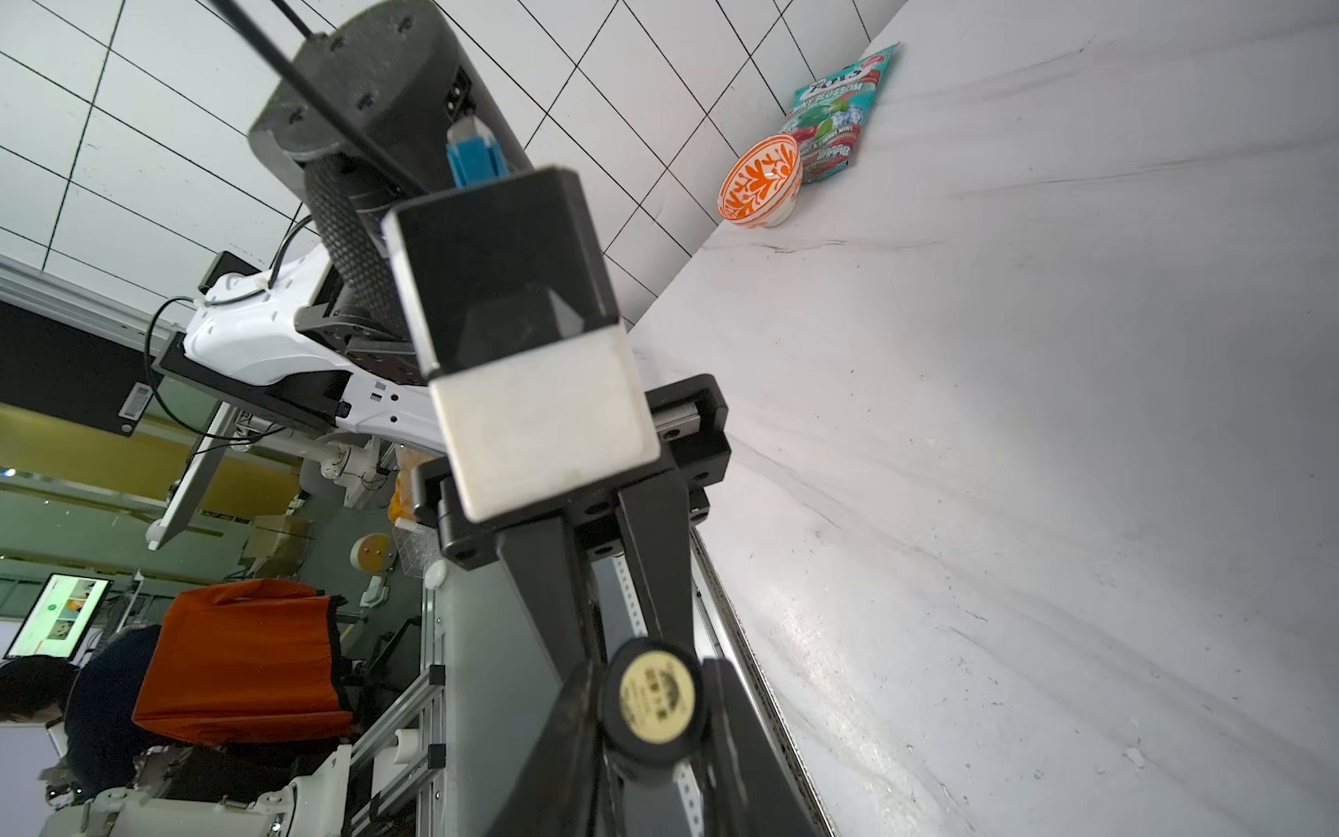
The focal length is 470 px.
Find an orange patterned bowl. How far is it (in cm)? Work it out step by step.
Location: (755, 201)
Endpoints: (748, 227), (775, 134)
Span in the image = √((775 − 748)² + (227 − 134)²) = 97 px
True span ≈ 12.0 cm
Distance from the camera = focal length × true span ÷ span in the image = 470 × 12.0 ÷ 97 = 58.1 cm
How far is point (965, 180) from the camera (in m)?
0.446
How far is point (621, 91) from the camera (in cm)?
58.9
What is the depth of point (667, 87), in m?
0.604
